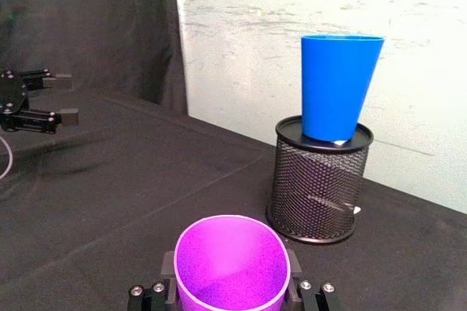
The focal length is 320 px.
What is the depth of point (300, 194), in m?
0.287
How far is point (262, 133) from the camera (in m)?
0.892
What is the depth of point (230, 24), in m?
0.861
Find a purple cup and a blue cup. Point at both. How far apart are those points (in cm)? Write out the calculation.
Purple cup: at (231, 259), depth ≈ 17.1 cm
Blue cup: at (339, 63), depth ≈ 23.9 cm
Gap across the image ≈ 15.2 cm
Depth gap = 23.9 − 17.1 = 6.8 cm
Distance = √(gap across the image² + depth gap²) = √(15.2² + 6.8²) = 16.7 cm
